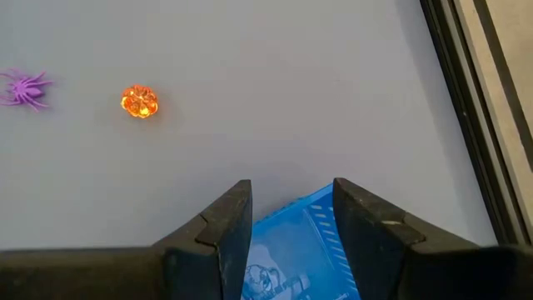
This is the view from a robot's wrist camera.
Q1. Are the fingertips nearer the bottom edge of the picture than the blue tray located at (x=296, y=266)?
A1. No.

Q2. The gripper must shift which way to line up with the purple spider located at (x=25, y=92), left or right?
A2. Left.

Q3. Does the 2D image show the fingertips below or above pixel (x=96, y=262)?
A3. In the 2D image, the fingertips are above pixel (x=96, y=262).

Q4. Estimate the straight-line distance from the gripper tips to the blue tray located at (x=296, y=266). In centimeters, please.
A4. The fingertips are 12.3 cm from the blue tray located at (x=296, y=266).

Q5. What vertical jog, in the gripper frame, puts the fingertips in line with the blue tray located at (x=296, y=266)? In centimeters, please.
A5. The TCP, moving up or down in the gripper's own frame to center on the blue tray located at (x=296, y=266), needs to go 10.2 cm down.

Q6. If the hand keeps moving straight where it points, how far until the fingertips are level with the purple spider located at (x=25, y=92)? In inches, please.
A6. Still 3.4 in.

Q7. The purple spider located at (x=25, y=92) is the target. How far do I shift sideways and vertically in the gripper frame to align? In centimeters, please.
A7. To center the purple spider located at (x=25, y=92) on the tool axis, the gripper moves 17.1 cm to the left and 2.8 cm up.

